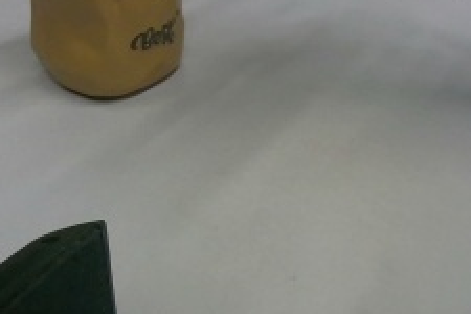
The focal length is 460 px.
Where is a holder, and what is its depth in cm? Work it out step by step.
Position in the image: (107, 28)
Edges: (32, 35), (183, 35)
Apparent size = 183 − 32 = 151 px
Physical size ≈ 8.0 cm
Distance = focal length × physical size / apparent size = 460 × 8.0 / 151 = 24.4 cm
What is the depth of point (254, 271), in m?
0.19
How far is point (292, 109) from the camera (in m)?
0.28
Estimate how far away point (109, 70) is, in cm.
24.0
